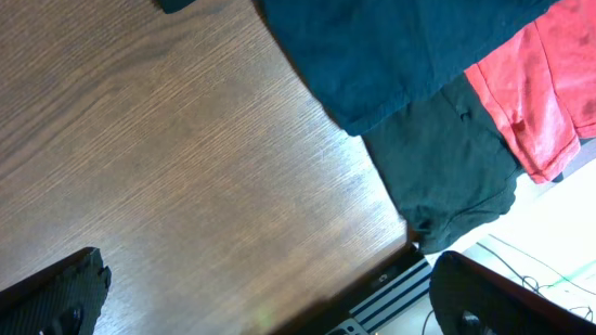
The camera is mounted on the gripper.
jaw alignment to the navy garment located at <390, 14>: 9.0cm to the right, then 4.7cm up
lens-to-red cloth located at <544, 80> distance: 31.5cm
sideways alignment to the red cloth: 24.9cm to the right
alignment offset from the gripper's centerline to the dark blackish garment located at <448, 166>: 17.3cm to the right, then 9.5cm down
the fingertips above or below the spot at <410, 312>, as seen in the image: above
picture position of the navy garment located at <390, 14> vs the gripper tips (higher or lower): higher
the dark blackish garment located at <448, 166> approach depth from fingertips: 22.8cm
